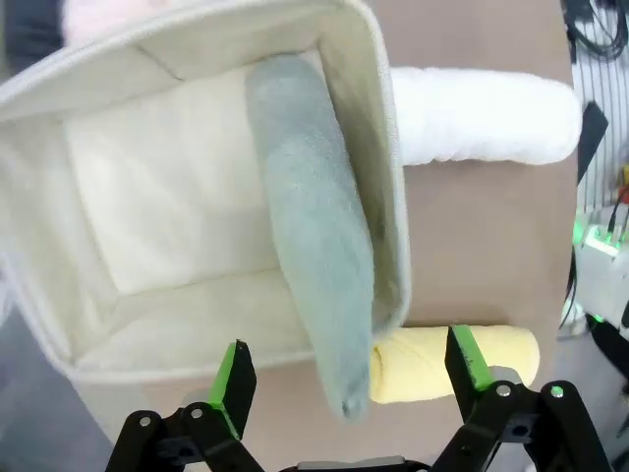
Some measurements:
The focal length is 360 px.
Q: The pale mint cone towel at pixel (314, 265) width? Roughly is fine. Answer in a sentence.
A: I'd estimate 58 millimetres.
Q: Estimate the distance from the camera to the pale mint cone towel at pixel (314, 265). Roughly is fine. Tell me briefly.
A: 197 millimetres or so.
